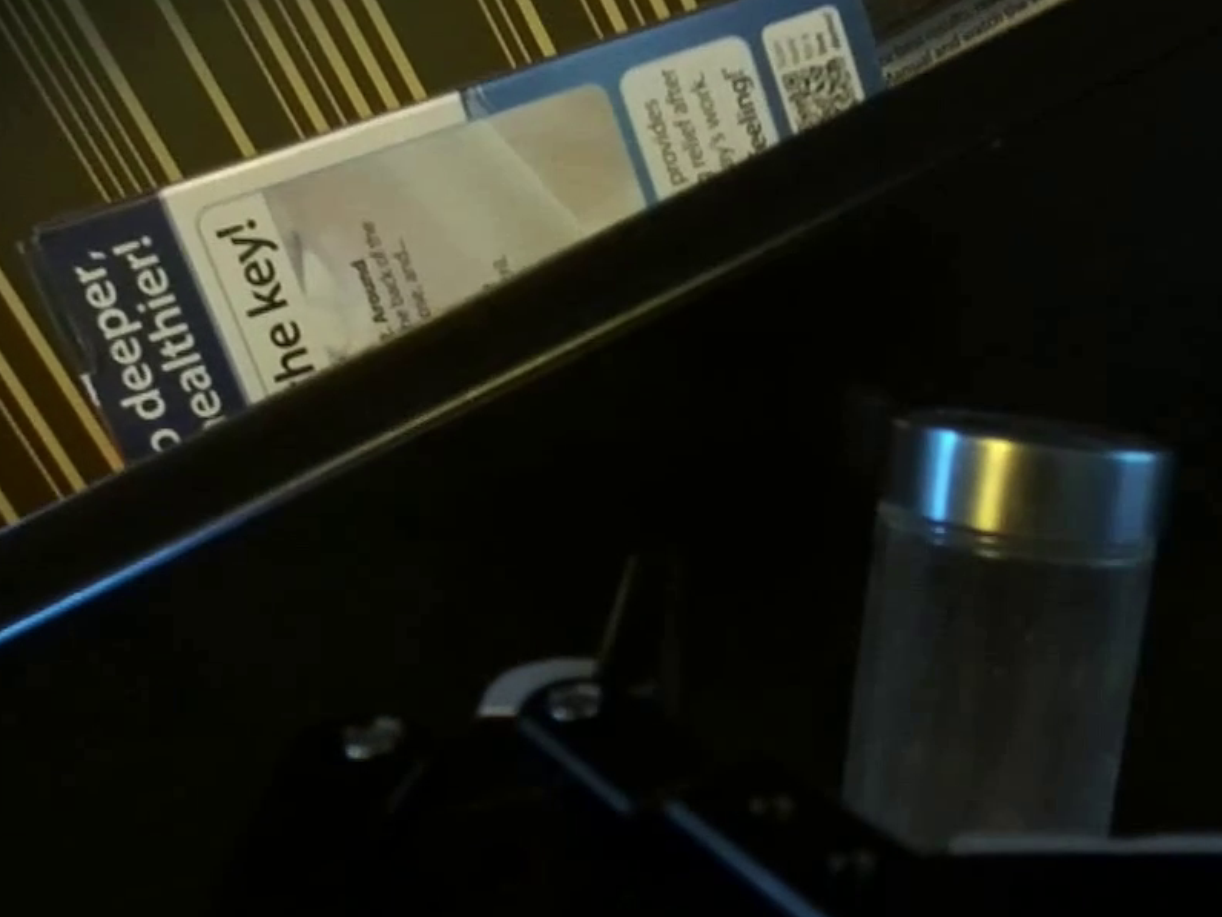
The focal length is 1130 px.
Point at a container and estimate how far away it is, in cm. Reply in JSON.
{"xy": [1006, 664], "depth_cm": 16.2}
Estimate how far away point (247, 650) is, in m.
0.191
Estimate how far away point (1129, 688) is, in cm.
16.9
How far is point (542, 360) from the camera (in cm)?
18.8
